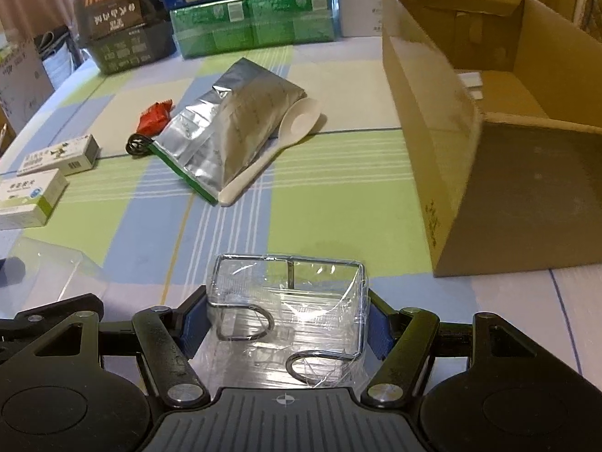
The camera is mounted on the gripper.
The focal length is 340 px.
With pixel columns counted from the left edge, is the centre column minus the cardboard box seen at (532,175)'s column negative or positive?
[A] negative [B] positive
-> [A]
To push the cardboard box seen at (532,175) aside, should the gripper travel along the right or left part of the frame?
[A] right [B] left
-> [A]
